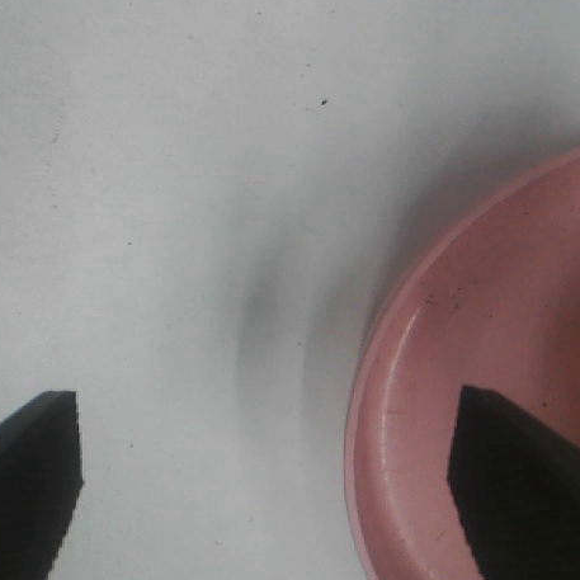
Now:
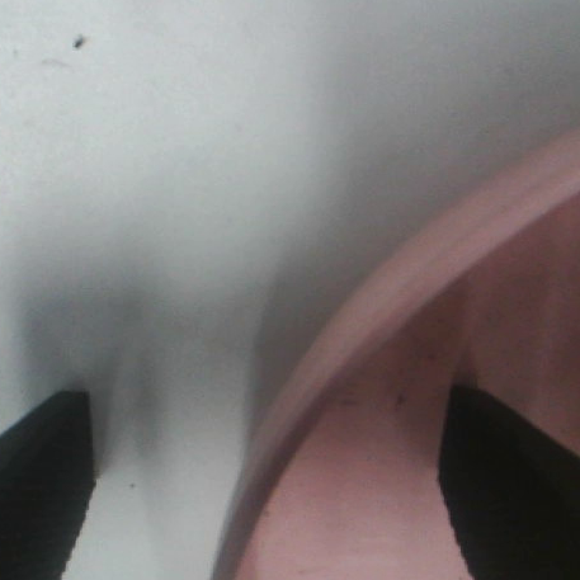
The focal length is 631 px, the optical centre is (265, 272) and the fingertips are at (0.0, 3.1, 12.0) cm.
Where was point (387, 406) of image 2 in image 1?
[449, 309]
